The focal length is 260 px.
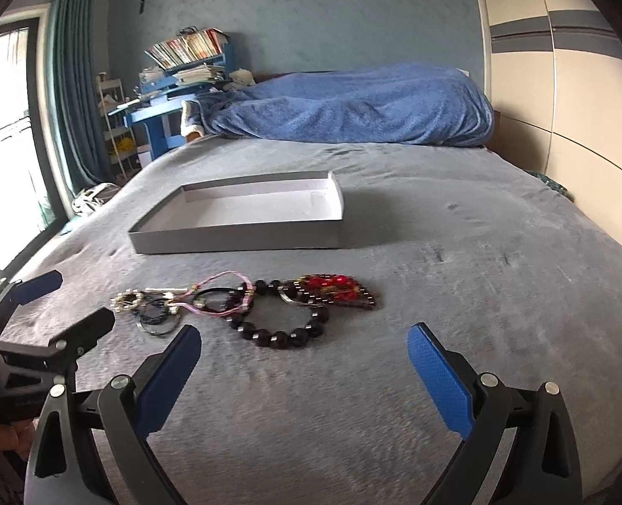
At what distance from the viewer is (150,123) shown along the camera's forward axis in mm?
1540

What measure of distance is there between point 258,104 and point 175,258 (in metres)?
0.985

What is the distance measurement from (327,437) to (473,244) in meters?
0.295

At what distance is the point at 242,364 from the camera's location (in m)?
0.176

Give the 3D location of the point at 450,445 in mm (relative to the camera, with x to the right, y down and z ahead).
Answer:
(89, 120, 109)

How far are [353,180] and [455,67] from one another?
177.3cm

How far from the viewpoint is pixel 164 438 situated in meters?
0.118

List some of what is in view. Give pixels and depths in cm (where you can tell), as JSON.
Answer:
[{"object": "black elastic", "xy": [217, 302], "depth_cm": 23.3}, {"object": "blue quilt", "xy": [347, 108], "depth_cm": 93.4}, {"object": "dark bead bracelet", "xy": [282, 319]}, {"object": "beige wardrobe", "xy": [577, 129]}, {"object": "window", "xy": [3, 150]}, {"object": "blue desk", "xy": [154, 120]}]

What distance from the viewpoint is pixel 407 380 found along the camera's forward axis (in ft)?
0.514

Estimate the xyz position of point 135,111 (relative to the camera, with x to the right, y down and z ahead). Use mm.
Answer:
(-1201, -990, 1282)

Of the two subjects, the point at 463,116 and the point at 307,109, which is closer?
the point at 463,116

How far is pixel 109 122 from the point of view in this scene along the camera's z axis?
1.455m

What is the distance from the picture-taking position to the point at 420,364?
9.6 cm

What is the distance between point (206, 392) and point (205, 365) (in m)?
0.024

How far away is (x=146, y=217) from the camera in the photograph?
13.54 inches

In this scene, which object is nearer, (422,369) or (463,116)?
(422,369)

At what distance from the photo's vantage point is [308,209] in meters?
0.388

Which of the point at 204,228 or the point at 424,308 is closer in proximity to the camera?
the point at 424,308
